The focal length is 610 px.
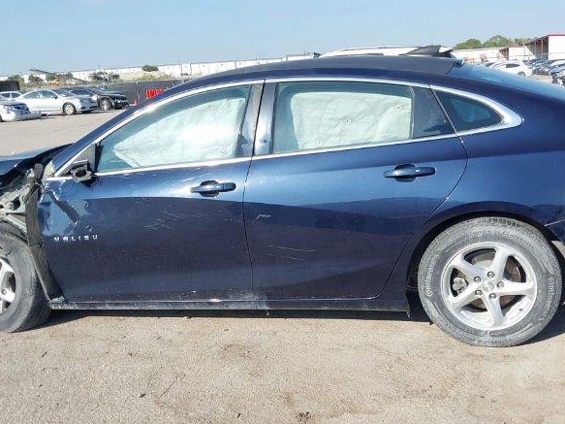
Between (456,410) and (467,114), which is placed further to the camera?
(467,114)

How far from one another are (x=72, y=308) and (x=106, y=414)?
1131 millimetres

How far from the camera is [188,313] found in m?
4.35

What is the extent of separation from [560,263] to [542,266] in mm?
193

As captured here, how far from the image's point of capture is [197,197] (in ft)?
12.0

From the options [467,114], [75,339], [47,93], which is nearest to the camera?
[467,114]

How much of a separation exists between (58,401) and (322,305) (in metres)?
1.55

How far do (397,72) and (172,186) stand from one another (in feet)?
4.92

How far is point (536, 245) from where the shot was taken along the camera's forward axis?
3271 mm

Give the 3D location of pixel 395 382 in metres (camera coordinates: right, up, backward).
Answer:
(0.60, -0.90, -3.20)

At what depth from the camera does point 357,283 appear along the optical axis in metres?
3.56

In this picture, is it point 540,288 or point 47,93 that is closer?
point 540,288

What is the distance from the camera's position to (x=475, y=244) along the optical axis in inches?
132

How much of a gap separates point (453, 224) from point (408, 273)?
1.24 feet

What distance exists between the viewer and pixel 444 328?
3526 mm

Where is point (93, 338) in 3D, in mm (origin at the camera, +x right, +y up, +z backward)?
(-1238, -828, -4072)

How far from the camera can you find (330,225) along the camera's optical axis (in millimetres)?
3472

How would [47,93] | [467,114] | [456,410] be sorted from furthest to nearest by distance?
[47,93] > [467,114] > [456,410]

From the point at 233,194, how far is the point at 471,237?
1.38 meters

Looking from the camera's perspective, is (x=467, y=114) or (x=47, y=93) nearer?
(x=467, y=114)

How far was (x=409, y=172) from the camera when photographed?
11.0ft

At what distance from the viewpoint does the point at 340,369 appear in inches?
133

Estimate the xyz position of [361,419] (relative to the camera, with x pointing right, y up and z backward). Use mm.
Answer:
(382, -997, -2914)
